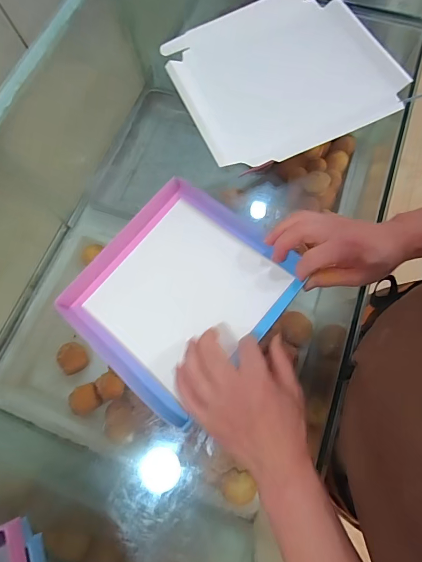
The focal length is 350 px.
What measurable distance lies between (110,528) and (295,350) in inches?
17.80

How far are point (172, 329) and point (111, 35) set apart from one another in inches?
31.83

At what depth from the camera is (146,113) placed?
92.7cm

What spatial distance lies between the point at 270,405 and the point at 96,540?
522mm

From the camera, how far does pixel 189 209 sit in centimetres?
46.5

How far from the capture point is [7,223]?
62.29 inches

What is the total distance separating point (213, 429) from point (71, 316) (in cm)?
22.7

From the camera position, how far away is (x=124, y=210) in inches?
33.94

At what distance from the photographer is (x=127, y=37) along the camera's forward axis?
82.6 centimetres

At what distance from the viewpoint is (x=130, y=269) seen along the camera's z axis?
0.46 metres

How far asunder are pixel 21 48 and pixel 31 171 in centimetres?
66.0

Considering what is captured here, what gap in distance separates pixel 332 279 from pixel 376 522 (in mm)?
221

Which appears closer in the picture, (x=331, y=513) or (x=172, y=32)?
(x=331, y=513)

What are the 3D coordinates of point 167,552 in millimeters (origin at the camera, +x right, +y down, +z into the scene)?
(-69, 456, 645)

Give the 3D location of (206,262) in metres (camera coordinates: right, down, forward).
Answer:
(-0.003, -0.027, 0.450)

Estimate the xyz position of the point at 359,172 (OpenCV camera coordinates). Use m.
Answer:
(0.366, -0.271, 0.818)

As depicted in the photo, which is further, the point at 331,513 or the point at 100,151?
the point at 100,151

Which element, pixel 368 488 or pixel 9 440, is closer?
pixel 368 488

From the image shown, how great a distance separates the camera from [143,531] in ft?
2.19

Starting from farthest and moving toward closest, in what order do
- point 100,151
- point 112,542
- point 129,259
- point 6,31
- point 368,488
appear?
point 6,31 → point 100,151 → point 112,542 → point 129,259 → point 368,488

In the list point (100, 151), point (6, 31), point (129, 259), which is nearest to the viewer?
point (129, 259)

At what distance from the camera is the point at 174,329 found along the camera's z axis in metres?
0.42

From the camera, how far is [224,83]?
0.53 metres
